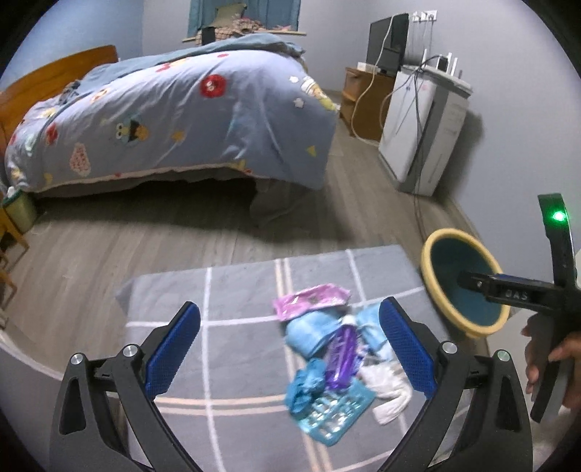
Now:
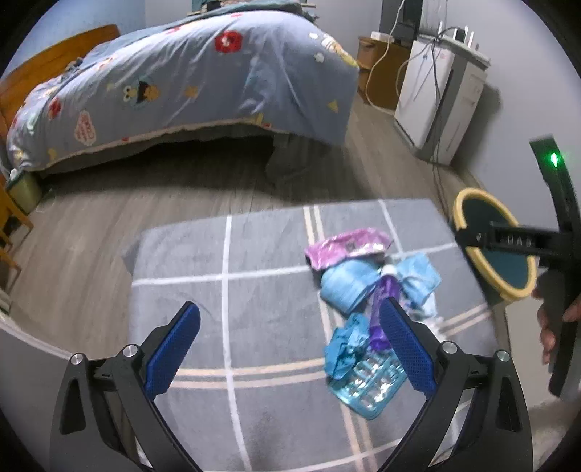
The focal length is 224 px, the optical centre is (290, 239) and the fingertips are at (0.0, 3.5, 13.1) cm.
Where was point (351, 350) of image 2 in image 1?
[306, 390]
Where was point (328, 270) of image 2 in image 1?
[292, 320]
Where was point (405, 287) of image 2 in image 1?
[364, 333]
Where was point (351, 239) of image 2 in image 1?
[313, 294]
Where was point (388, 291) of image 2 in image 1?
[346, 339]
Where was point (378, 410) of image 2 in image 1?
[336, 438]
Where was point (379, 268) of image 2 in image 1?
[340, 318]
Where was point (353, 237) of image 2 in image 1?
[315, 292]
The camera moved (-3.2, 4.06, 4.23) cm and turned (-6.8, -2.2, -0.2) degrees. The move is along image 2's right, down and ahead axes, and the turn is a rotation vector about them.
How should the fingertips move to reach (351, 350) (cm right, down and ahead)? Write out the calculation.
In image 1: (306, 390)
Lens distortion: too large to triangulate
Depth by eye ≈ 19.1 cm
Right of the camera ≈ 5.9 cm
Down from the camera ≈ 10.6 cm
From the fingertips = (right, down, depth) - fingertips = (5.9, 10.6, 19.1) - (0.0, 3.5, 13.1) = (5.9, 7.1, 6.0) cm
Is that point where the fingertips would close? no
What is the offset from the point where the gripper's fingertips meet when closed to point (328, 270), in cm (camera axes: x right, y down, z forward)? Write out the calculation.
In image 1: (292, 320)
Lens distortion: small
With the camera's turn undone = (292, 320) rotated by (6.8, 2.2, 0.2) degrees = (300, 291)
Shift in x = 300 - 328 = -28 px
Pixels from centre = 300 - 290 = 10 px
Depth = (focal length * move right - pixels from centre * move ahead) / shift = (224 * (-3.2) - 10 * 4.23) / (-28) = (-716.8 - 42.3) / (-28) = -759.1 / (-28) = 27.1 cm
Right of the camera = (x - centre x) * depth / focal length = (328 - 290) * 27.1 / 224 = 4.6 cm
Down from the camera = (y - centre y) * depth / focal length = (270 - 239) * 27.1 / 224 = 3.8 cm
From the fingertips = (right, down, depth) - fingertips = (4.6, 3.8, 27.1) - (0.0, 3.5, 13.1) = (4.6, 0.3, 14.0) cm
Is that point where the fingertips would close? no
